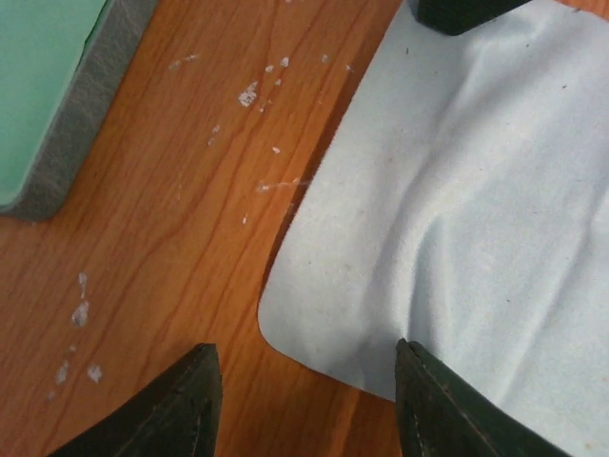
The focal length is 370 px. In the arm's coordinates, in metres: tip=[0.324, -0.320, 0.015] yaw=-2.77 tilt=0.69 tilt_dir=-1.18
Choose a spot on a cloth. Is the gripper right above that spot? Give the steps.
Cloth: at (449, 230)
Where the gripper would land: (307, 364)
Offset right in the image ≈ 0.041 m
Offset up in the image ≈ 0.037 m
Image right, in the arm's axes = (cos(yaw), sin(yaw)) = (cos(-2.77), sin(-2.77)) = (-0.932, -0.363)
Image up, in the arm's axes = (-sin(yaw), cos(yaw)) = (0.363, -0.932)
Move = offset right · image right + offset up · image up = 0.041 · (-0.932, -0.363) + 0.037 · (0.363, -0.932) = (-0.025, -0.049) m
Target = tip + move = (0.324, -0.320) + (-0.025, -0.049) = (0.299, -0.369) m
Distance to move = √((-0.025)² + (-0.049)²) = 0.055 m
Lined up (within 0.02 m)? 0.055 ≥ 0.02, so no
